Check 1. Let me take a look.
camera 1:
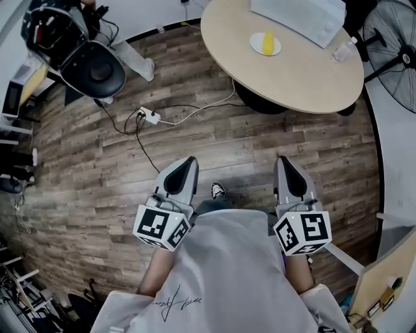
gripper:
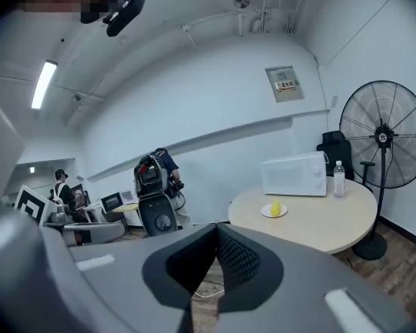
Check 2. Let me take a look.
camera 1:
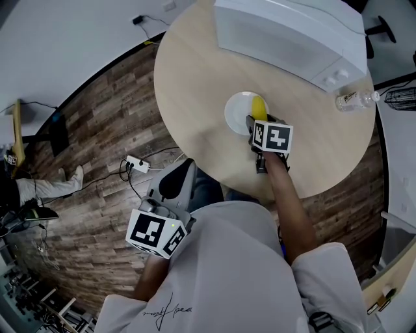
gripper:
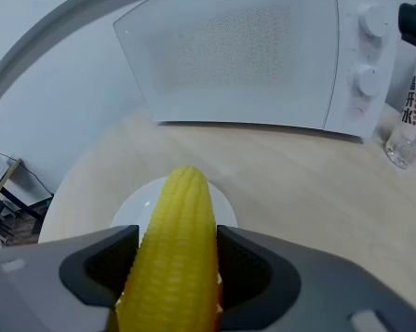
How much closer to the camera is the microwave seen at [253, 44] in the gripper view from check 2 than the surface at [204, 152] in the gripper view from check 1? 5.3 ft
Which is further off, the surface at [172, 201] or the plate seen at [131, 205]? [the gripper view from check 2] the plate seen at [131, 205]
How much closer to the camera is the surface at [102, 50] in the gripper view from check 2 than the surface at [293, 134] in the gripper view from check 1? 2.6 ft
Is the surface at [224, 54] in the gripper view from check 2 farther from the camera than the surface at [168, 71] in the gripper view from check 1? nope
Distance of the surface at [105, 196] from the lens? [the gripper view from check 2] 0.7 ft
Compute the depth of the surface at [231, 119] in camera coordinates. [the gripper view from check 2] 0.9 ft
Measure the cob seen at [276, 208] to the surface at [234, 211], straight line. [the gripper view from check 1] 0.9 ft
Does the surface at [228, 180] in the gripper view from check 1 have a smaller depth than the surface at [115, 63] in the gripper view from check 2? nope
